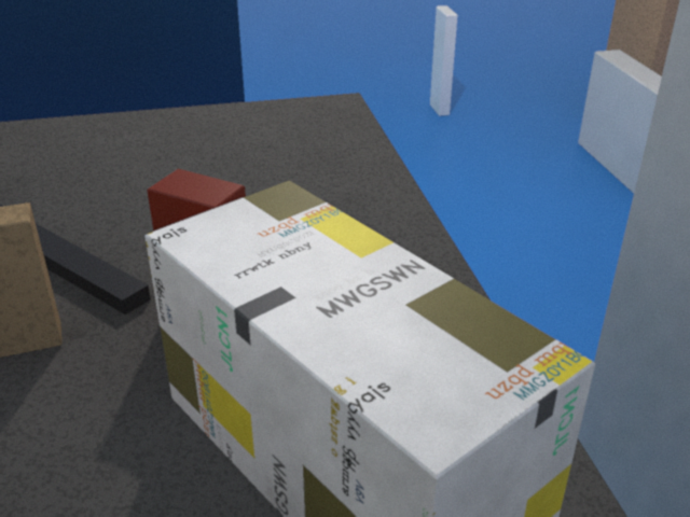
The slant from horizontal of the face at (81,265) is 0°.
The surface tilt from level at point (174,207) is 90°.
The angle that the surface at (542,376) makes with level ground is 0°.
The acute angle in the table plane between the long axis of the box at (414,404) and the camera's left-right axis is 50°.
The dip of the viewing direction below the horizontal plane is 34°.
